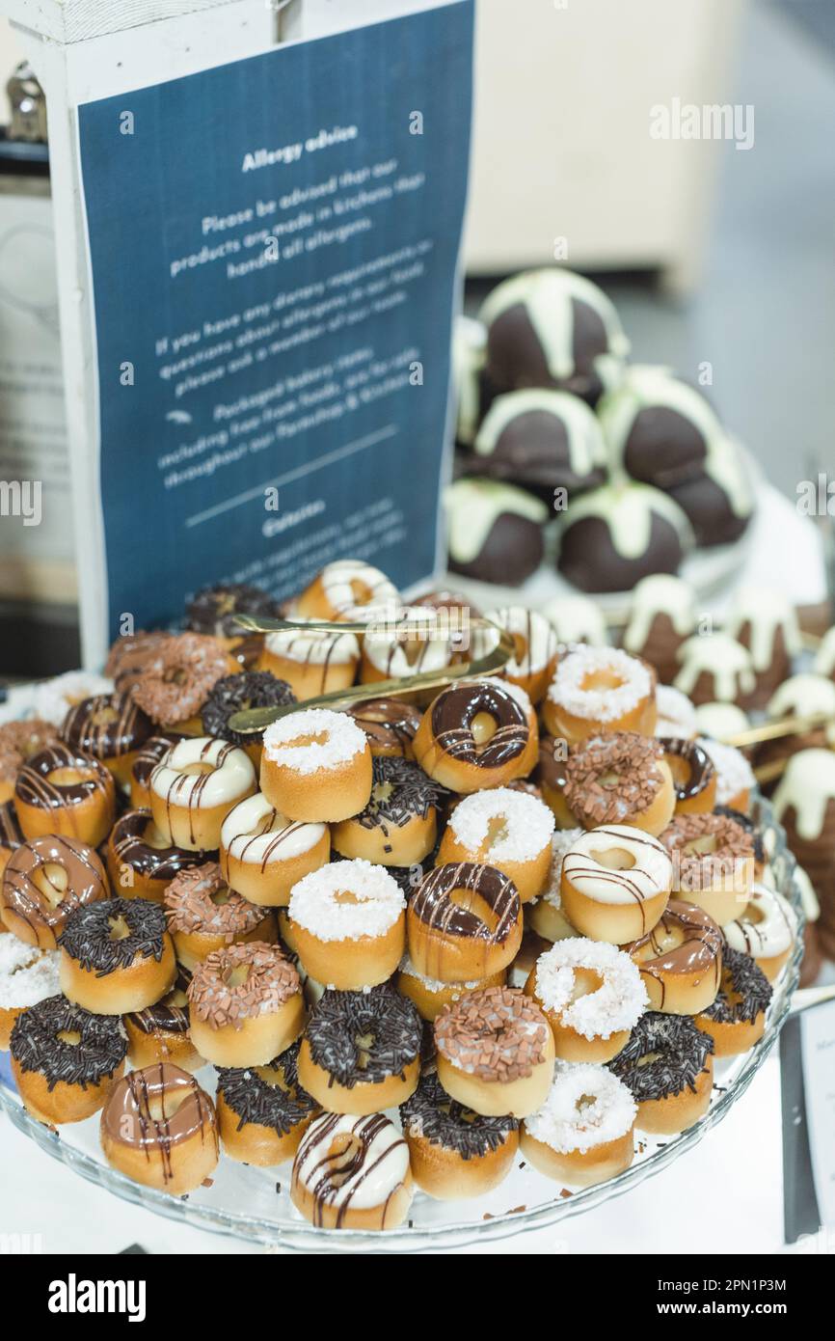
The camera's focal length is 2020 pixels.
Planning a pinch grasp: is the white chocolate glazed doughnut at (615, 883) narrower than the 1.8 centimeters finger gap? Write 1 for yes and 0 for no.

0

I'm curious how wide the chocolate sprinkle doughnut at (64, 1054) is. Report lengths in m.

0.040 meters

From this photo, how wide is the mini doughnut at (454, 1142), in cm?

4.2 centimeters

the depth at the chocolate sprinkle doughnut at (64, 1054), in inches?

27.4 inches

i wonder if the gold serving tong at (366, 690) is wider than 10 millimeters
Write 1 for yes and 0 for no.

1

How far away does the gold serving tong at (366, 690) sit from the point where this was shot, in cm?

75.7 centimeters

